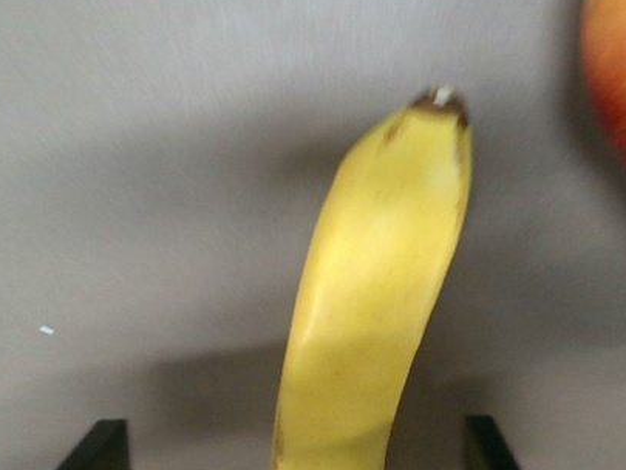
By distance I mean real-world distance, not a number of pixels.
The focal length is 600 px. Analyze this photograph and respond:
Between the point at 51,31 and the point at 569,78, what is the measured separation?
0.470 ft

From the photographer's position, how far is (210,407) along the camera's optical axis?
0.194m

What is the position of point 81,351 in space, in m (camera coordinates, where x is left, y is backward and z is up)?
(0.072, -0.191, -0.036)

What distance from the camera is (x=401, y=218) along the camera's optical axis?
142mm

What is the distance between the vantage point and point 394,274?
143mm

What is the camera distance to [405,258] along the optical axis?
0.143m

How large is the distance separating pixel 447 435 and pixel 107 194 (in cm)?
12.9

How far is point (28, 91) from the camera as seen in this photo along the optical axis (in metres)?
0.169

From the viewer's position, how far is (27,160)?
17.5 cm

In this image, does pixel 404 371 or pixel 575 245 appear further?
pixel 575 245

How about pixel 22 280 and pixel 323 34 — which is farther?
pixel 22 280

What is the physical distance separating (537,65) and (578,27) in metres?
0.015

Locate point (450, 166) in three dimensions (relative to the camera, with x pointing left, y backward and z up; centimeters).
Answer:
(-3.3, -14.2, 1.7)

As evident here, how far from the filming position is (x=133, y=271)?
183 mm

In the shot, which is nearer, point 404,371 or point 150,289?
point 404,371

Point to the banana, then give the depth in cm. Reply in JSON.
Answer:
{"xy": [371, 326], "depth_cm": 14.6}

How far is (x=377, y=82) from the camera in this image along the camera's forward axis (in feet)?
0.539

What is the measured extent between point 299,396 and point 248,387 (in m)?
0.043
